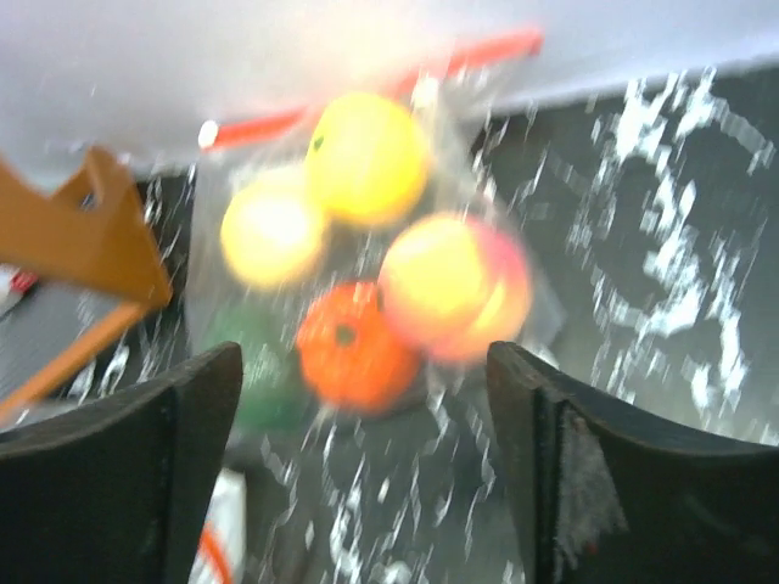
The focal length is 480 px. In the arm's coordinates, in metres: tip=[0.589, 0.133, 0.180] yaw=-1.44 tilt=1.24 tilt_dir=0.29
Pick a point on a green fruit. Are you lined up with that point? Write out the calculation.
Green fruit: at (272, 404)
Where the gripper would land if lowered straight down: (479, 402)
Gap right in the picture ≈ -0.117 m
Gap up in the picture ≈ 0.000 m
Picture right, in the arm's axes = (cos(yaw), sin(yaw)) = (cos(-1.44), sin(-1.44)) = (0.130, -0.991)
Picture up, in the arm's axes = (-sin(yaw), cos(yaw)) = (0.991, 0.130)
Move = gap right × picture right + gap up × picture up = -0.117 × (0.130, -0.991) + 0.000 × (0.991, 0.130) = (-0.015, 0.116) m
Target = tip + move = (0.589, 0.133) + (-0.015, 0.116) = (0.574, 0.249) m
Distance to move = √((-0.015)² + 0.116²) = 0.117 m
Lined up (within 0.02 m)? 0.117 ≥ 0.02, so no
